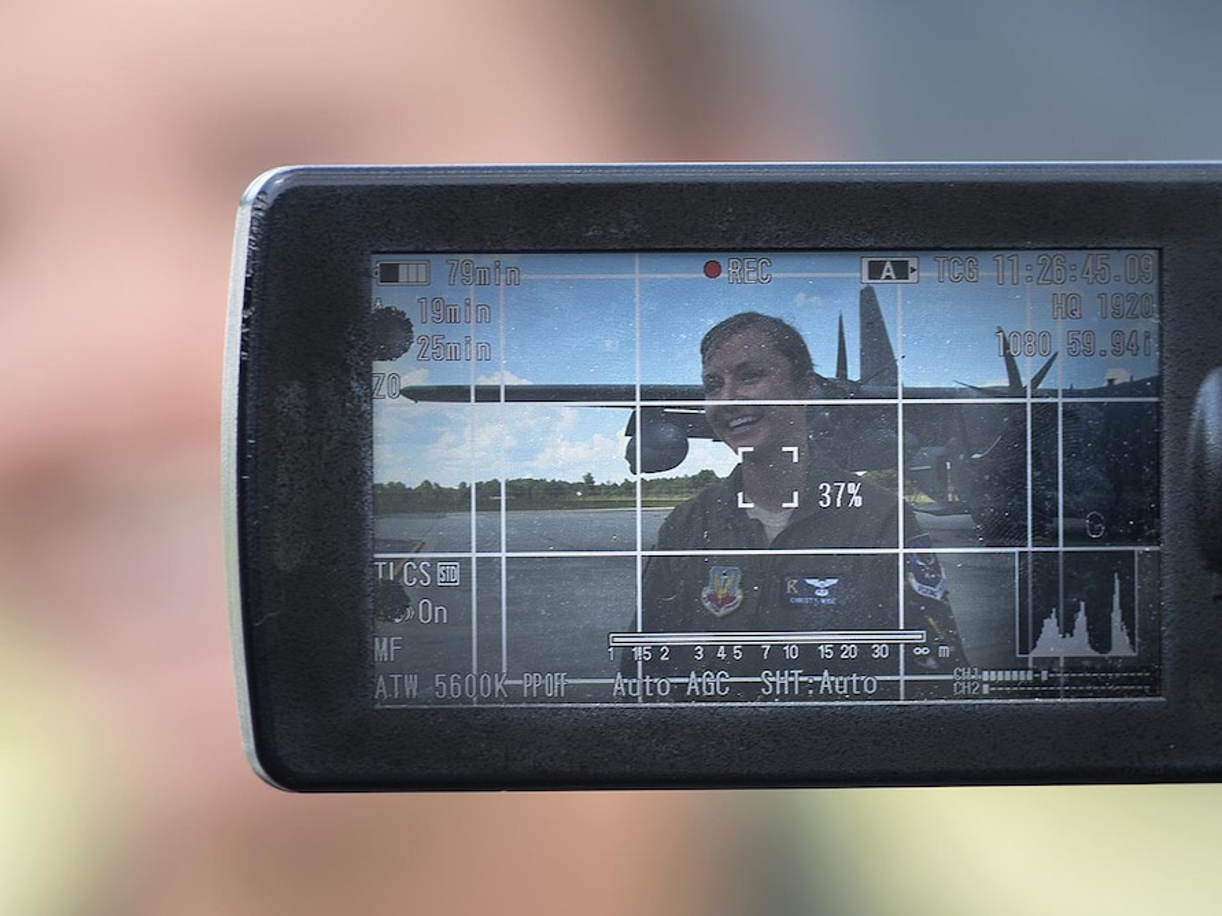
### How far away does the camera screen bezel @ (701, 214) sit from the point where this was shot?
306 millimetres.

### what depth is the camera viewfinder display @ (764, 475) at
314 millimetres.

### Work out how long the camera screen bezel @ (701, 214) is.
94 millimetres.

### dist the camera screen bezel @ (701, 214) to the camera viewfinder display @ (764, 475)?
27 millimetres.

